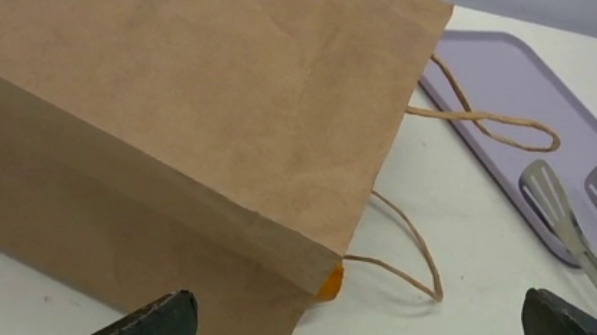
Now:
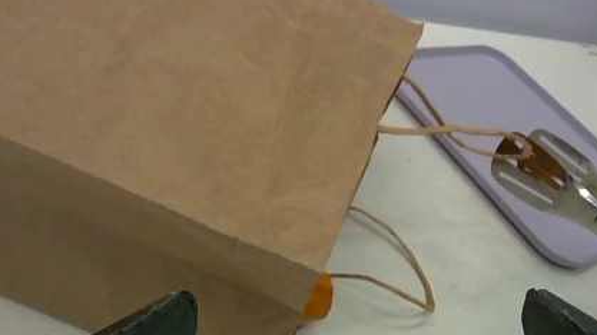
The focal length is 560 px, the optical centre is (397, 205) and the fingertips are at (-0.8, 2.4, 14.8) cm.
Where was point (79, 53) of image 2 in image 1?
[100, 3]
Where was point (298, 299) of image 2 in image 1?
[313, 281]
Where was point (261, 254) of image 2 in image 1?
[280, 231]
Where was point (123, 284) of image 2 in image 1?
[130, 250]
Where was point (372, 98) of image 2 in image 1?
[401, 77]
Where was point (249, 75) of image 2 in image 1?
[276, 42]
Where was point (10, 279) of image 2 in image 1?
[12, 236]
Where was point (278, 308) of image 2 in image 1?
[289, 288]
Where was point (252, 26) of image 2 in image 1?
out of view
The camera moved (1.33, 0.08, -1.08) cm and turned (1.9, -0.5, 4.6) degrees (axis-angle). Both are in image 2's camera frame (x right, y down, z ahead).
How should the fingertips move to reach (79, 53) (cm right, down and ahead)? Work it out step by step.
Same point in image 1: (100, 3)
Lens distortion: small
With the camera's turn undone = (100, 3) rotated by (-1.9, 0.5, -4.6) degrees = (95, 48)
Parallax in x = 95 - 79 = 16 px
Pixels from centre = 95 - 397 = -302 px
Depth = (focal length × move right - pixels from centre × move ahead) / parallax = (560 × 1.33 - (-302) × (-1.08)) / 16 = (744.8 - 326.16) / 16 = 418.64 / 16 = 26.2 cm
Right of the camera ≈ -15.1 cm
Down from the camera ≈ -7.2 cm
From the fingertips = (right, down, depth) - fingertips = (-15.1, -7.2, 26.2) - (-0.8, 2.4, 14.8) = (-14.3, -9.6, 11.4) cm
Between the fingers? no
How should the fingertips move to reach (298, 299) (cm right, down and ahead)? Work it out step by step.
Same point in image 1: (313, 281)
Lens distortion: small
With the camera's turn undone = (313, 281) rotated by (-1.9, 0.5, -4.6) degrees = (325, 306)
Parallax in x = 325 - 298 = 27 px
Pixels from centre = 325 - 397 = -72 px
Depth = (focal length × move right - pixels from centre × move ahead) / parallax = (560 × 1.33 - (-72) × (-1.08)) / 27 = (744.8 - 77.76) / 27 = 667.04 / 27 = 24.7 cm
Right of the camera = (x - centre x) × depth / focal length = (298 - 397) × 24.7 / 560 = -4.4 cm
Down from the camera = (y - centre y) × depth / focal length = (299 - 205) × 24.7 / 560 = 4.1 cm
From the fingertips = (right, down, depth) - fingertips = (-4.4, 4.1, 24.7) - (-0.8, 2.4, 14.8) = (-3.6, 1.7, 9.9) cm
Between the fingers? no
